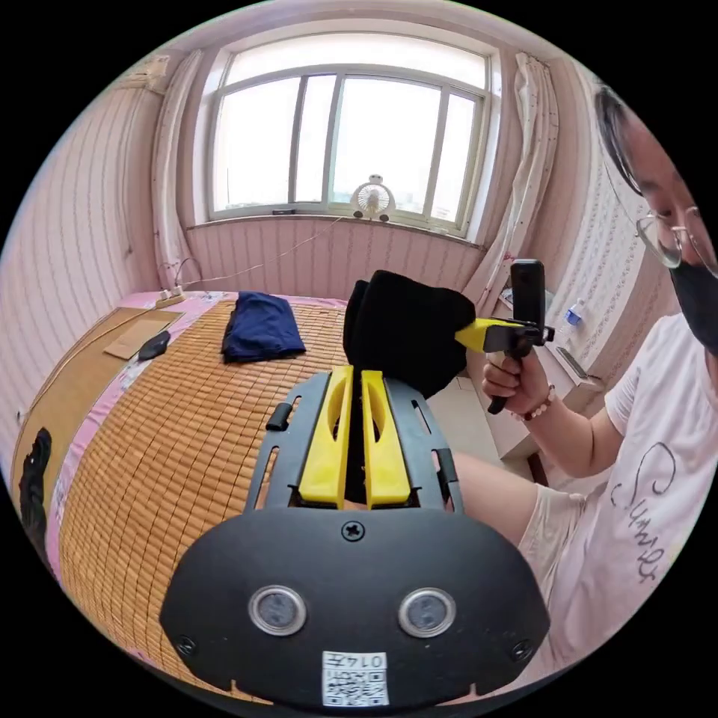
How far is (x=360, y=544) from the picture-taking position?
4.3 centimetres

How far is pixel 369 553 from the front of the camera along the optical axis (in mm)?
41

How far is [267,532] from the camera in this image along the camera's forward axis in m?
0.04

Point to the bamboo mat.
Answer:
(172,456)

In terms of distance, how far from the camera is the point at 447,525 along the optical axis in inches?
1.81

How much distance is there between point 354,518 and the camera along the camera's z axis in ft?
0.16

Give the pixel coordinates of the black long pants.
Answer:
(407, 329)

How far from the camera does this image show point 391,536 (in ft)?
0.15

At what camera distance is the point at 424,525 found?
0.153 feet
